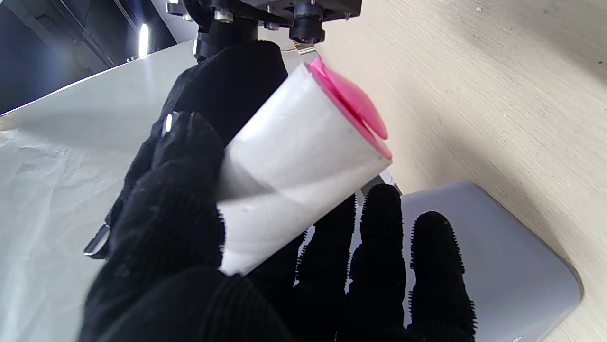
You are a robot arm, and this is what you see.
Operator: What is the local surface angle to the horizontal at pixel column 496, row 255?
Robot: 85°
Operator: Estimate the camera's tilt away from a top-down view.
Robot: 88°
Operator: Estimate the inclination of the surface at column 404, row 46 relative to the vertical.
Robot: 90°
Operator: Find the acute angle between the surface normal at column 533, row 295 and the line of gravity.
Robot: 87°
